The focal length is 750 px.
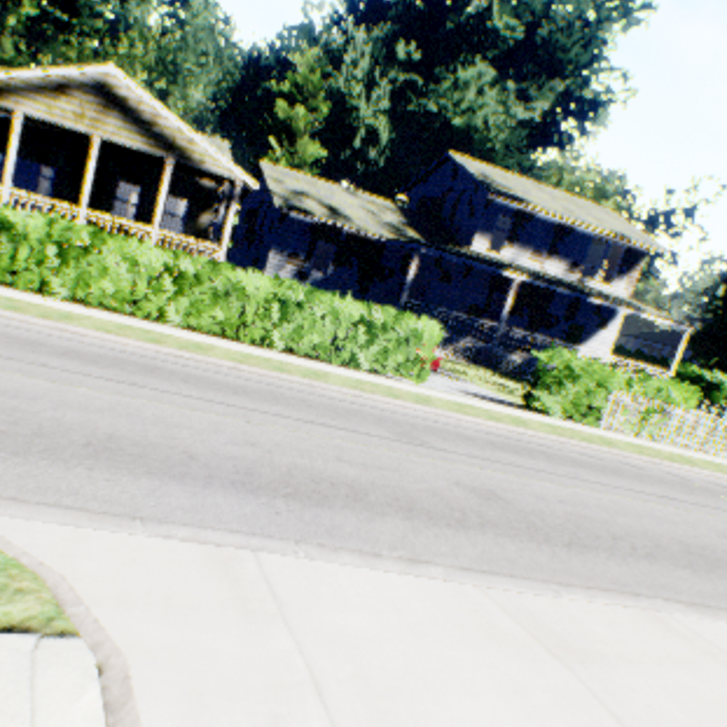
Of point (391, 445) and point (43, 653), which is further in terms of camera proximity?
point (391, 445)

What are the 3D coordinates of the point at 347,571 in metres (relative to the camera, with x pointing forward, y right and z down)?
(6.06, -0.15, 1.74)

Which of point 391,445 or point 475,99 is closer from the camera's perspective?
point 391,445

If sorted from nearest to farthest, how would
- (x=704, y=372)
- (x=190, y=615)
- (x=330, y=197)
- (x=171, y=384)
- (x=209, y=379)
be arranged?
(x=190, y=615), (x=171, y=384), (x=209, y=379), (x=330, y=197), (x=704, y=372)

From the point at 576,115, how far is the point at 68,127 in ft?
130

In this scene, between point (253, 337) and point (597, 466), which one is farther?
point (253, 337)

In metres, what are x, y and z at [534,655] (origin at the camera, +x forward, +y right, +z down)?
(5.44, 1.25, 2.18)

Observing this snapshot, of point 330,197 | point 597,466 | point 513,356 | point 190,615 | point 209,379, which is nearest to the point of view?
point 190,615

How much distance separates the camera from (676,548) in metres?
10.4

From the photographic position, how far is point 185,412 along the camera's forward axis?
10.0 metres

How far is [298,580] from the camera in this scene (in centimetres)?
557

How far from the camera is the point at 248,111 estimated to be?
65530 millimetres

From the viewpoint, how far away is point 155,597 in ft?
15.2

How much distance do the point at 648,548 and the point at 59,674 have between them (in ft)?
27.5

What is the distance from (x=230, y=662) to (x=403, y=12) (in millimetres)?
63957

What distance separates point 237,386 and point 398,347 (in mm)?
7334

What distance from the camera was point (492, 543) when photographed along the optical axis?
811 centimetres

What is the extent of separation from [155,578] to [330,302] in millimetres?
14237

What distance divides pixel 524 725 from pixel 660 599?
4021 mm

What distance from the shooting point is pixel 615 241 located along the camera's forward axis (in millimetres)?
41970

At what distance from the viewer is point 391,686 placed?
4.42 metres

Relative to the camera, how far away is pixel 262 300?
1836 cm

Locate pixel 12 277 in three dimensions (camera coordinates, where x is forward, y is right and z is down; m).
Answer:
(17.02, -8.14, -1.95)
